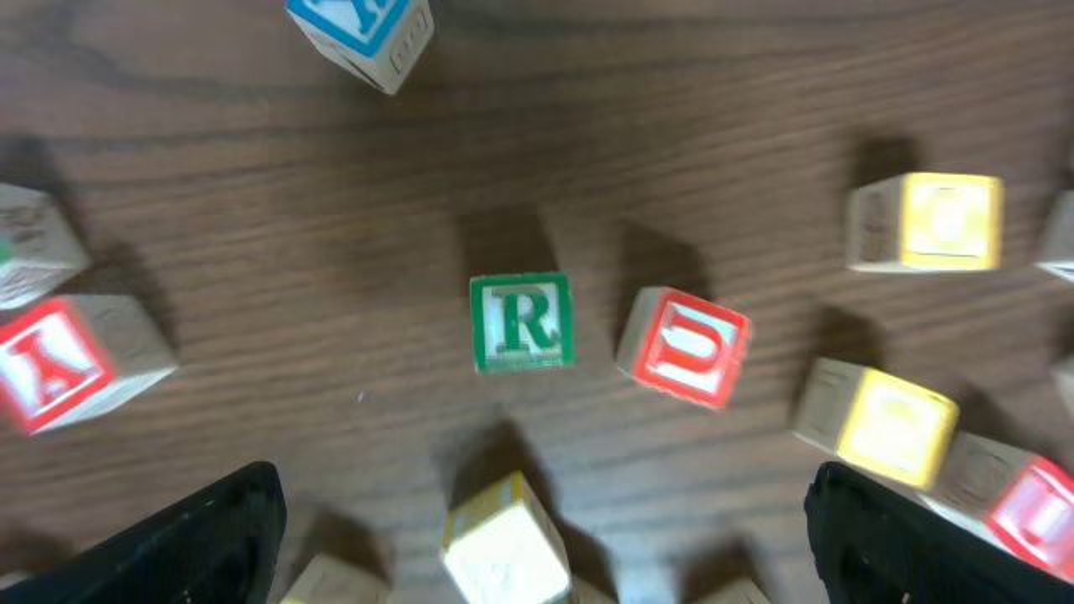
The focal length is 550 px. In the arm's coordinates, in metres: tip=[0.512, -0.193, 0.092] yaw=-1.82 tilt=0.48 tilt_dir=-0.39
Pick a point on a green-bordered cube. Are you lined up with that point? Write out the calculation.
Green-bordered cube: pixel (521, 302)
Where the gripper would land: (517, 403)
Offset right in the image: about -0.001 m
Offset up in the image: about 0.035 m
Image right, in the arm's axes = (cos(yaw), sin(yaw)) = (cos(-1.82), sin(-1.82)) = (-0.247, -0.969)
Image up, in the arm's axes = (-sin(yaw), cos(yaw)) = (0.969, -0.247)
Move = offset right * image right + offset up * image up = -0.001 * (-0.247, -0.969) + 0.035 * (0.969, -0.247) = (0.034, -0.008) m
New position = tip + move = (0.512, -0.193) + (0.034, -0.008) = (0.546, -0.201) m
Distance to move = sqrt(0.034^2 + (-0.008)^2) = 0.035 m
Lined up (within 0.02 m)? 0.035 >= 0.02, so no
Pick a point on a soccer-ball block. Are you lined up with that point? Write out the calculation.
Soccer-ball block: pixel (927, 217)
Where the gripper would land: (517, 403)
Offset right in the image: about 0.126 m
Offset up in the image: about 0.063 m
Image right, in the arm's axes = (cos(yaw), sin(yaw)) = (cos(-1.82), sin(-1.82)) = (-0.247, -0.969)
Image up, in the arm's axes = (-sin(yaw), cos(yaw)) = (0.969, -0.247)
Move = offset right * image right + offset up * image up = 0.126 * (-0.247, -0.969) + 0.063 * (0.969, -0.247) = (0.030, -0.138) m
New position = tip + move = (0.512, -0.193) + (0.030, -0.138) = (0.542, -0.331) m
Distance to move = sqrt(0.030^2 + (-0.138)^2) = 0.141 m
Lined up (within 0.02 m)? 0.141 >= 0.02, so no
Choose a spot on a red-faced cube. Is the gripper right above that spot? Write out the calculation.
Red-faced cube: pixel (84, 349)
Where the gripper would land: (517, 403)
Offset right in the image: about -0.125 m
Offset up in the image: about 0.020 m
Image right, in the arm's axes = (cos(yaw), sin(yaw)) = (cos(-1.82), sin(-1.82)) = (-0.247, -0.969)
Image up, in the arm's axes = (-sin(yaw), cos(yaw)) = (0.969, -0.247)
Move = offset right * image right + offset up * image up = -0.125 * (-0.247, -0.969) + 0.020 * (0.969, -0.247) = (0.050, 0.116) m
New position = tip + move = (0.512, -0.193) + (0.050, 0.116) = (0.562, -0.077) m
Distance to move = sqrt(0.050^2 + 0.116^2) = 0.126 m
Lined up (within 0.02 m)? 0.126 >= 0.02, so no
